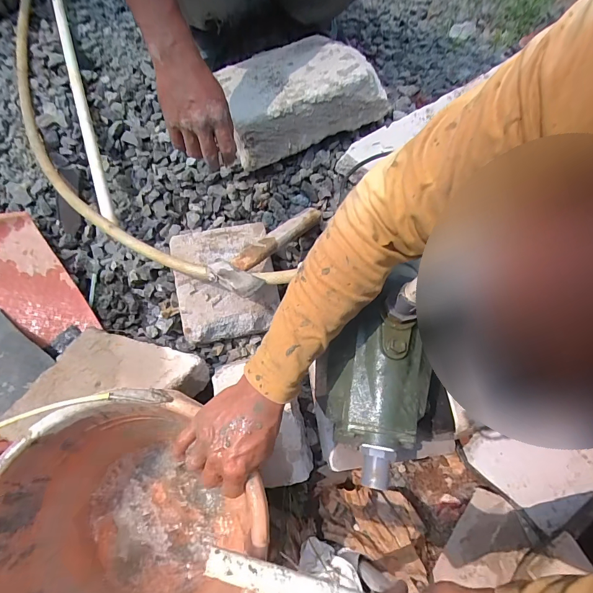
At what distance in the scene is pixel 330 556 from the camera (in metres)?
0.506

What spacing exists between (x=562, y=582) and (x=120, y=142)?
90.5 cm

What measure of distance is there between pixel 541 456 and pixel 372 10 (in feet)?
3.896

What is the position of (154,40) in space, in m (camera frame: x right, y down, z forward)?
(-0.169, -0.305, 0.413)

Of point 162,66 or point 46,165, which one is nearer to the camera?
point 162,66

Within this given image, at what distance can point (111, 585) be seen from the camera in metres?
0.427

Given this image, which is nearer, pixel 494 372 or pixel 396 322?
pixel 396 322

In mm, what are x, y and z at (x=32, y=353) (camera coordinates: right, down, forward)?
(-463, 100, 608)

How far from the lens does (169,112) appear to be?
452mm

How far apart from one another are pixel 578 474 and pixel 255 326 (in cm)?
55.0

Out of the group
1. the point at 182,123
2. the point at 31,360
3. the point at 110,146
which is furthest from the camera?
the point at 110,146

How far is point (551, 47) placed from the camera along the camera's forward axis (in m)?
0.199

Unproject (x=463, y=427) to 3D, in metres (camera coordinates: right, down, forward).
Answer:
(0.240, 0.189, 0.499)

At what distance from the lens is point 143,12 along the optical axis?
39.6 cm

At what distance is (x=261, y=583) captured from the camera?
289 millimetres

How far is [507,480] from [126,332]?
703 mm

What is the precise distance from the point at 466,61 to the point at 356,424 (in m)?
1.020

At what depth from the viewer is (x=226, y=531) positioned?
0.473m

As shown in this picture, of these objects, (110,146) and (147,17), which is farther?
(110,146)

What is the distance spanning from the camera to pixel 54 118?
0.693 m

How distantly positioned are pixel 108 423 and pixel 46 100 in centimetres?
70.2

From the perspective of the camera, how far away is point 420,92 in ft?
2.548

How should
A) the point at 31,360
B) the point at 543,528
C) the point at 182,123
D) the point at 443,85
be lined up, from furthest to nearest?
the point at 443,85 > the point at 31,360 > the point at 543,528 > the point at 182,123
